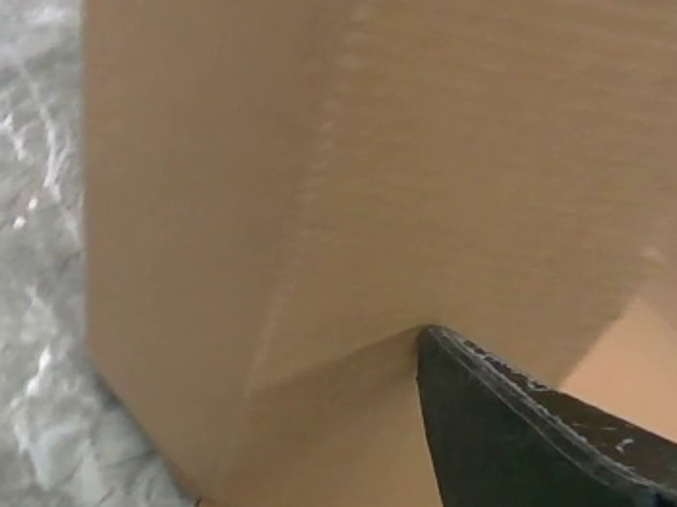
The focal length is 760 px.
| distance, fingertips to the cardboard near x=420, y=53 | 7 centimeters |
